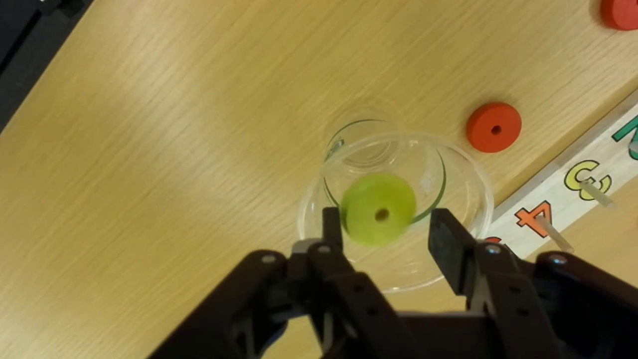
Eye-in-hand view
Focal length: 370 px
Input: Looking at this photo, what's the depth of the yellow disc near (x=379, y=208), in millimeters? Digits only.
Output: 164
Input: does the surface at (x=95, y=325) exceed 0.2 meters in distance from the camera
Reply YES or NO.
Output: YES
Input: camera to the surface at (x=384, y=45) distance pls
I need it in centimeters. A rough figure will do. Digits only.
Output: 24
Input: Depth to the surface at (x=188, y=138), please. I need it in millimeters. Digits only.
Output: 270
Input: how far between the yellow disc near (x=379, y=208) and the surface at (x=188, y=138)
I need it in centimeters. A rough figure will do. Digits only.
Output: 17
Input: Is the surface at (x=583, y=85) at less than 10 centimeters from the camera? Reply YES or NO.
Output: NO
